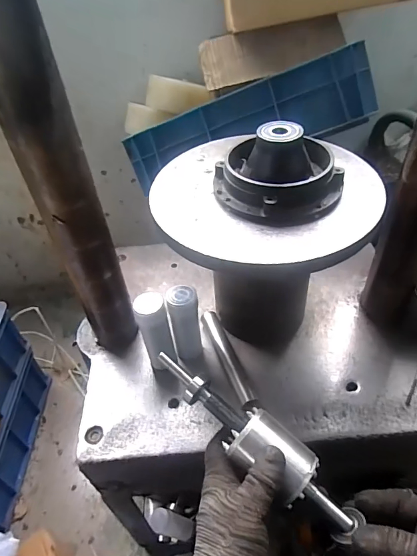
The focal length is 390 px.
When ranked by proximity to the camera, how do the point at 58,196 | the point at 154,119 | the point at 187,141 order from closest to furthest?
the point at 58,196
the point at 187,141
the point at 154,119

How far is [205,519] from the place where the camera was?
318 mm

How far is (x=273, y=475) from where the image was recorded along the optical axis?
1.079 feet

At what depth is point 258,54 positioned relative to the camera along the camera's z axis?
0.64 metres

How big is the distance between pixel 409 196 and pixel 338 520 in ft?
1.10

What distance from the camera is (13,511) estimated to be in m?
0.81

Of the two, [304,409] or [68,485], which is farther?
[68,485]

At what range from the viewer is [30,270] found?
48.77 inches

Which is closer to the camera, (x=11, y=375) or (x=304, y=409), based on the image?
(x=304, y=409)

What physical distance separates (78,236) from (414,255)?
400 millimetres

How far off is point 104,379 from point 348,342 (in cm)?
34.1

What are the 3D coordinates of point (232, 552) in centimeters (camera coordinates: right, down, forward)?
(1.8, 20.3, 29.0)

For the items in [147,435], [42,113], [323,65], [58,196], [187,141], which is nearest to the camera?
[42,113]

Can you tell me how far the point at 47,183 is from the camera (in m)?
0.38

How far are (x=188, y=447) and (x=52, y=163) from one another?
339 millimetres

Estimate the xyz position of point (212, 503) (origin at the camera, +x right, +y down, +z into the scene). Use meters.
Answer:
(0.003, 0.188, 0.327)

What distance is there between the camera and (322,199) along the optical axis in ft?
1.36

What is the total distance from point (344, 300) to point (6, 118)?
0.49 m

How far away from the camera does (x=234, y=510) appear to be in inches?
12.16

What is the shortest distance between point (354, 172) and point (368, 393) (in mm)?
271

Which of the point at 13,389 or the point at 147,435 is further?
the point at 13,389

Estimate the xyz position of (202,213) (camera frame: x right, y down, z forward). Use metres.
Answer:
(-0.007, -0.072, 0.434)

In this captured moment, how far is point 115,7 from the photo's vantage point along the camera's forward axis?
0.83 metres
